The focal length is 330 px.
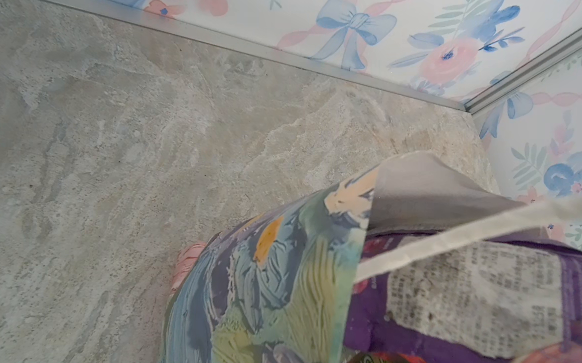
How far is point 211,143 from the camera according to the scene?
0.389 meters

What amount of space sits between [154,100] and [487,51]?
65.3cm

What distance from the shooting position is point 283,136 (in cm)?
44.9

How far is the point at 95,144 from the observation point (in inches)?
12.87

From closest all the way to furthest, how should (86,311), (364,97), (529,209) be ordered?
(529,209), (86,311), (364,97)

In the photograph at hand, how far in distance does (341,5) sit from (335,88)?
116 millimetres

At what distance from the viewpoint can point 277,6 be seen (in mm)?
463

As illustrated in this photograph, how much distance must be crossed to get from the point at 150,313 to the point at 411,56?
587 millimetres

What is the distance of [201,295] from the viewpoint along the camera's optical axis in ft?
0.584

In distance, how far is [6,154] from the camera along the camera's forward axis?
0.291m

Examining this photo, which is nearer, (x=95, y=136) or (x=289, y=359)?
(x=289, y=359)

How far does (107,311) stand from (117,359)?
0.116 ft

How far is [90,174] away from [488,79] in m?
0.835

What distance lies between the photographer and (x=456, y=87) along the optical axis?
2.530 feet

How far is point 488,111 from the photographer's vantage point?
83.4 centimetres

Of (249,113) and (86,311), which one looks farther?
(249,113)

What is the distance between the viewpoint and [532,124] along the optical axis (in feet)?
2.447

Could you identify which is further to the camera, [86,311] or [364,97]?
[364,97]

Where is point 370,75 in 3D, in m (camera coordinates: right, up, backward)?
(0.161, 0.197, -0.652)

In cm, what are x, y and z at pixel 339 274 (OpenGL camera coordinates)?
(1.3, -2.3, -8.6)

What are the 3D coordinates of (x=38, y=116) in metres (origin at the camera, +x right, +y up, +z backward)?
(-0.211, 0.051, -0.313)

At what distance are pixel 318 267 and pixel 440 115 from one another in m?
0.723

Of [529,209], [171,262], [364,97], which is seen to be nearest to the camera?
[529,209]
